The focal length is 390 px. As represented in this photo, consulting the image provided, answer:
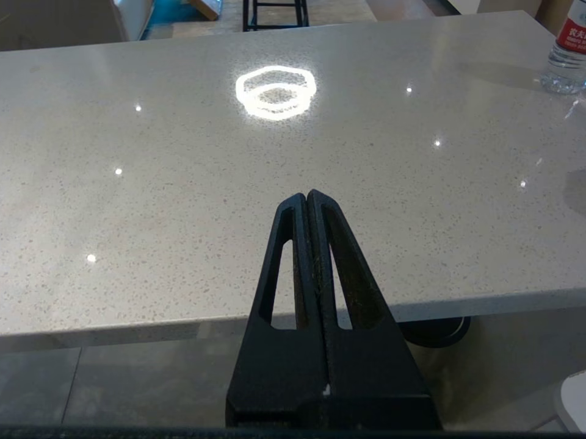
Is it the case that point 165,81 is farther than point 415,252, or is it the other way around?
point 165,81

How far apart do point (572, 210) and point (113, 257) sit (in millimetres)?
481

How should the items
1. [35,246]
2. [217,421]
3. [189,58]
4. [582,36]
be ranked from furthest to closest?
1. [217,421]
2. [189,58]
3. [582,36]
4. [35,246]

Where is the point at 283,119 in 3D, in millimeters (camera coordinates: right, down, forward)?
(-15, -138, 539)

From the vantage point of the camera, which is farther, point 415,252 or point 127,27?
point 127,27

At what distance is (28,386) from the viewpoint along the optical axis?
1.10m

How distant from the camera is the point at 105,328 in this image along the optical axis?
337 millimetres

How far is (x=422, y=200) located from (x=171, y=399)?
37.95 inches

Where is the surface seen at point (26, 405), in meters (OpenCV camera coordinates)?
(-0.764, 0.534, 1.062)

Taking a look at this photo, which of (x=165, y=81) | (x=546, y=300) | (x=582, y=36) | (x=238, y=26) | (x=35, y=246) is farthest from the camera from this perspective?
(x=238, y=26)

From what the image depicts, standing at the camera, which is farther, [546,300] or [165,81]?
[165,81]

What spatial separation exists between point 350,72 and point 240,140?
0.23 meters

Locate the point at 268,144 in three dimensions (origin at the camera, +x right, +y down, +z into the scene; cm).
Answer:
(-3.3, -9.6, 50.1)

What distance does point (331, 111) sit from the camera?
1.805ft

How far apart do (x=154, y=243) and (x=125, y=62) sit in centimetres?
42.5

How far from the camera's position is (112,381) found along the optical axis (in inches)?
43.51

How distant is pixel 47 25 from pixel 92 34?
21.9 cm

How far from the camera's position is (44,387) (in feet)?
3.59

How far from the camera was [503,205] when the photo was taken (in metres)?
0.43

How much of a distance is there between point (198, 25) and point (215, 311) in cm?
289.4

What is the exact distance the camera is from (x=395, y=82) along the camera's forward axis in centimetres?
59.5

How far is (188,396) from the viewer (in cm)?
108.1

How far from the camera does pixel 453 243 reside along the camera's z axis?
393 mm
